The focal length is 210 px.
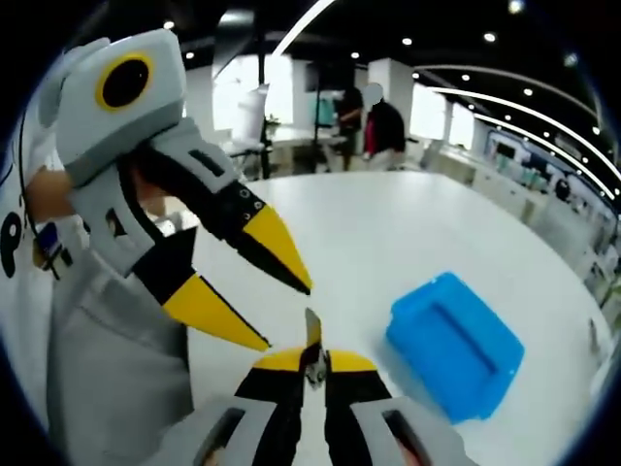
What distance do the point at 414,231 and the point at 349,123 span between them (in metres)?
2.178

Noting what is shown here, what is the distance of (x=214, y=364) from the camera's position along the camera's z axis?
187mm

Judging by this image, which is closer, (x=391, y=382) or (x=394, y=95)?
(x=391, y=382)

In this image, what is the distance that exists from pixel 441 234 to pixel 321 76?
1.590 meters

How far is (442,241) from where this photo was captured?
1.320 feet

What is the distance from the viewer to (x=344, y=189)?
2.032 ft

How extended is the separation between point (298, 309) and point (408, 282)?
0.180 meters

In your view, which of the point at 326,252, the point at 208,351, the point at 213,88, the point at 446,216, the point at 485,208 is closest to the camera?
the point at 208,351

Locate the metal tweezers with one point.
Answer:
[312, 335]

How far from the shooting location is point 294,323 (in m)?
0.242

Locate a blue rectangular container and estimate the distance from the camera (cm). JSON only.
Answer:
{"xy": [455, 348], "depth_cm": 19.8}

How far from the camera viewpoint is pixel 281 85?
3130mm

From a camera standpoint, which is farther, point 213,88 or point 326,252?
point 213,88

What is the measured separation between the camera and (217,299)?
0.078 meters

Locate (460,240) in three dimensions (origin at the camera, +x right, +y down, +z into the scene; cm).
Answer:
(35.8, -1.6, 41.0)

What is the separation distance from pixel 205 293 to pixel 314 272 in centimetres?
24.8

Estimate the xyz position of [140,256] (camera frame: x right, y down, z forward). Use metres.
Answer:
(-0.074, 0.004, 0.065)

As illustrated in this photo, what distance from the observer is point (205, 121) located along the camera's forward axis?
3014mm

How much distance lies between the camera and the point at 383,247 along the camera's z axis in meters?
0.378
